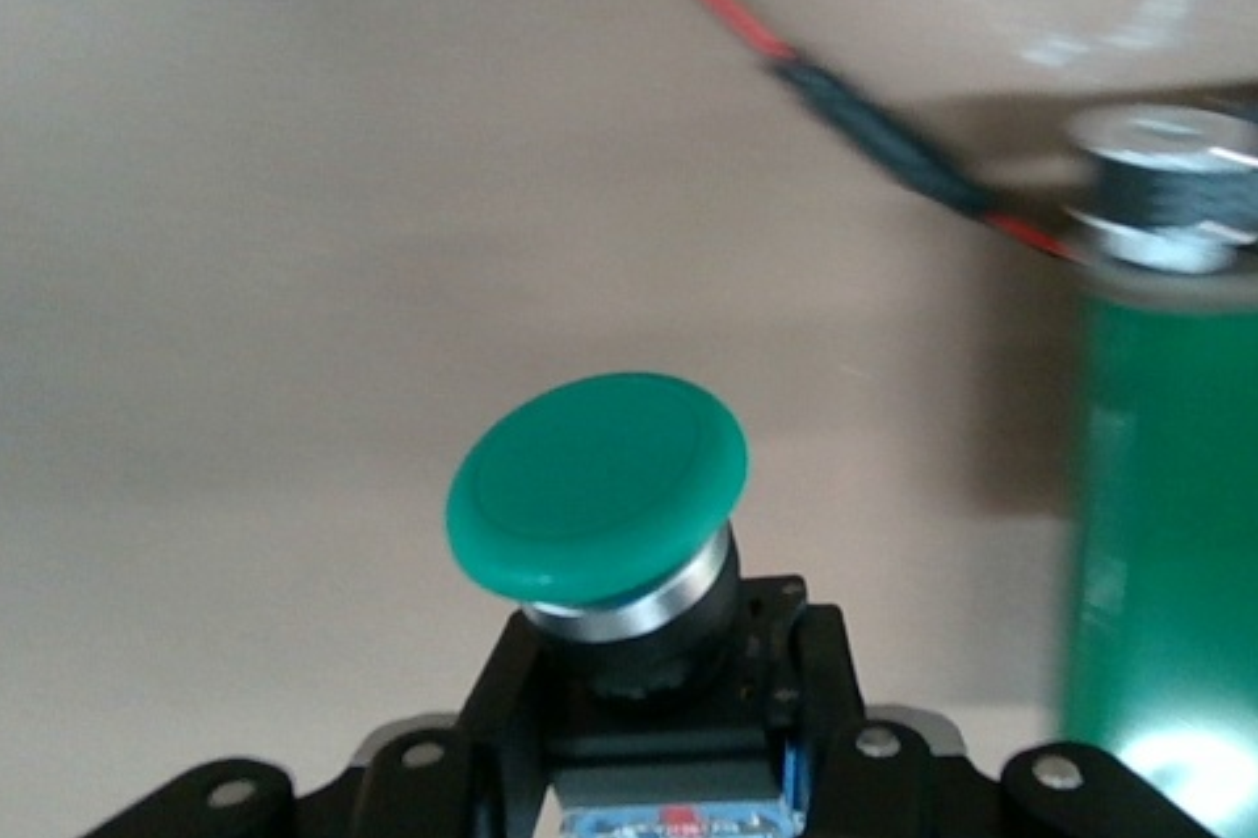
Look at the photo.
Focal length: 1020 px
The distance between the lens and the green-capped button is 12 centimeters.
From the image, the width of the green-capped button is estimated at 4 centimeters.
